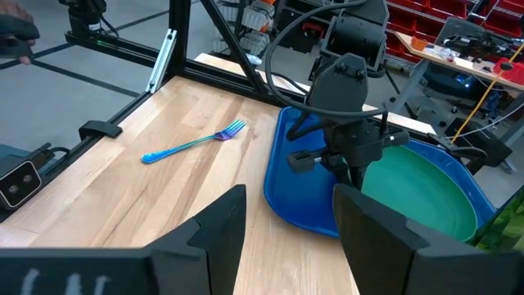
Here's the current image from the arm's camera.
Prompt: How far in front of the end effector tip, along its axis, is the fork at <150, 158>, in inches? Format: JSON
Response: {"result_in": 10.9}

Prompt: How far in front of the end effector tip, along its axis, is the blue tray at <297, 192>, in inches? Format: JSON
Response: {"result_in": 11.1}

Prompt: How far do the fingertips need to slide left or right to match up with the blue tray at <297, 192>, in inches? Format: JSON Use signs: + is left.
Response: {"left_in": -1.8}

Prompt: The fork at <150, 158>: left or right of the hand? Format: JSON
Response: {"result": "left"}

